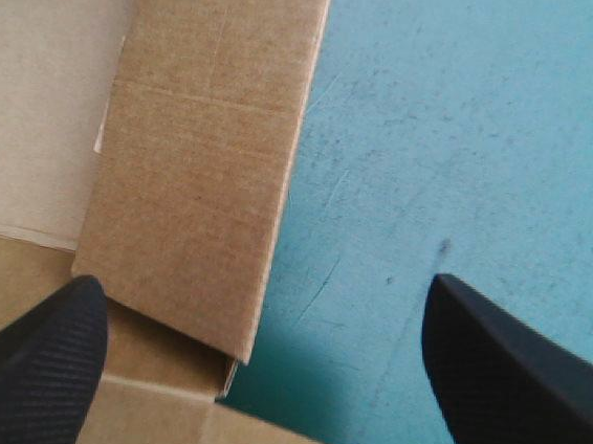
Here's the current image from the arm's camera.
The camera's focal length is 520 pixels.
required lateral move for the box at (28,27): left
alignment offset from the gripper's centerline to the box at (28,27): left: 0.133 meters, then up: 0.047 meters
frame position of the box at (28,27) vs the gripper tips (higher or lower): higher
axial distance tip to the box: 0.208 meters
